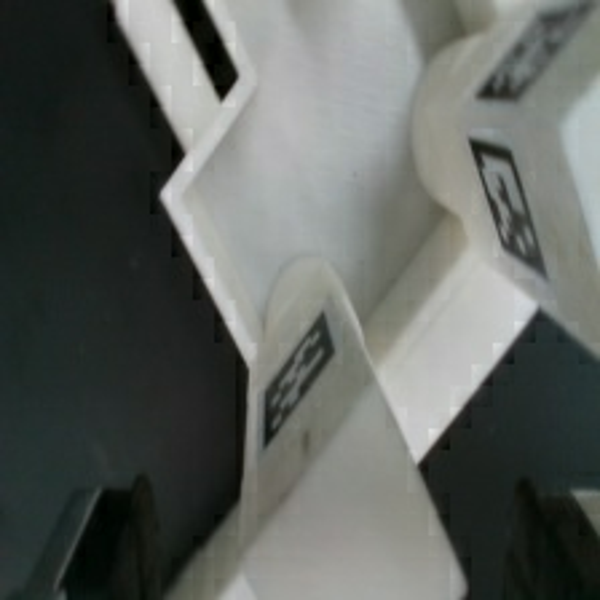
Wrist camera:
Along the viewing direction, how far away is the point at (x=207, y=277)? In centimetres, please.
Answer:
13.1
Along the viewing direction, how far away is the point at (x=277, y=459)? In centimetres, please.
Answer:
8.6
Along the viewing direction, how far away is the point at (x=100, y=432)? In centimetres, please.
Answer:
16.3
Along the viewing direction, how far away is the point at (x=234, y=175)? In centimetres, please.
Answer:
15.4
